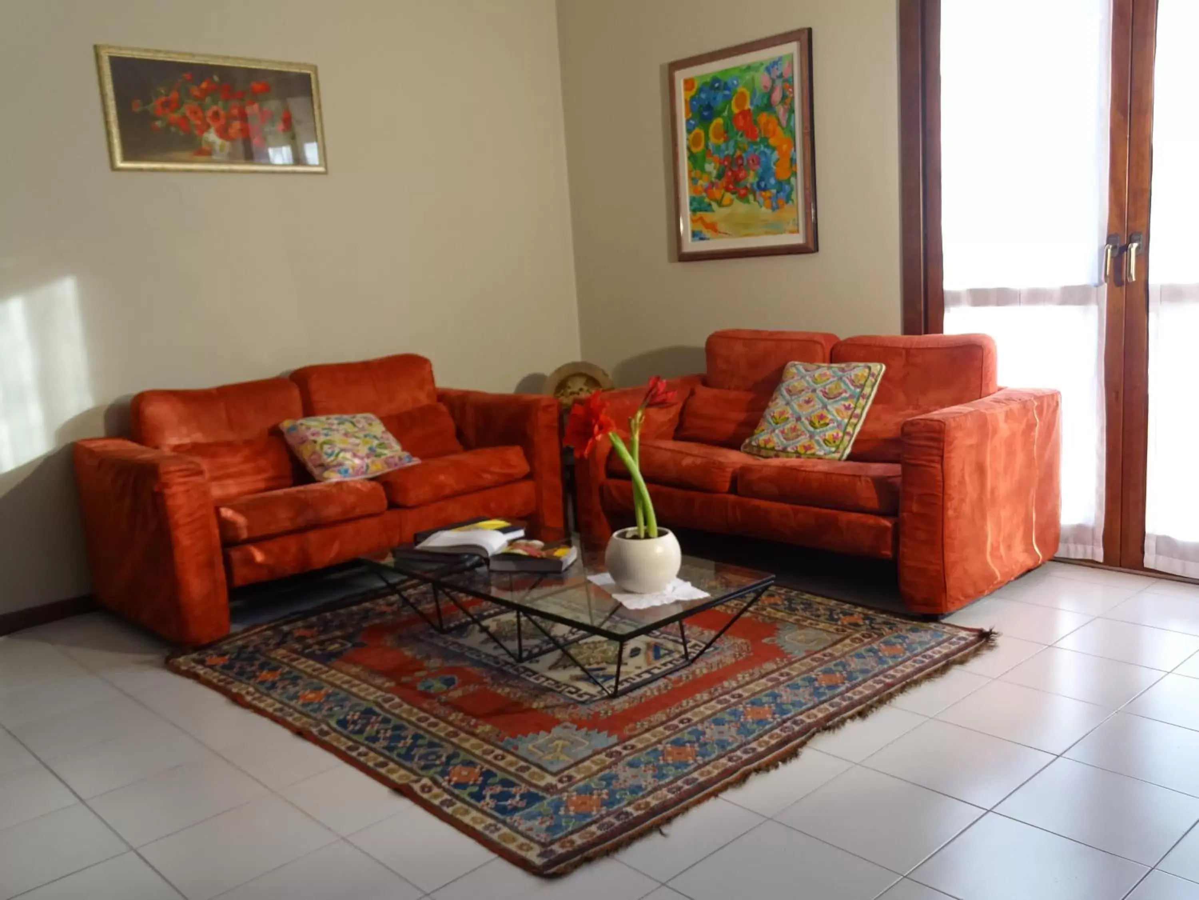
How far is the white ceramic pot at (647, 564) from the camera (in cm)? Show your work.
Edge pixels: (604, 559), (681, 559)
Real span ~ 21.0 cm
Span in the image = 681 - 604 = 77 px
Focal length ~ 1060 px
Distance from the camera = focal length * real span / span in the image = 1060 * 21.0 / 77 = 289.1 cm
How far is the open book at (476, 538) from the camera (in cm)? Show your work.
Edge pixels: (418, 536), (524, 536)
Real span ~ 32.8 cm
Span in the image = 524 - 418 = 106 px
Distance from the camera = focal length * real span / span in the image = 1060 * 32.8 / 106 = 328.0 cm
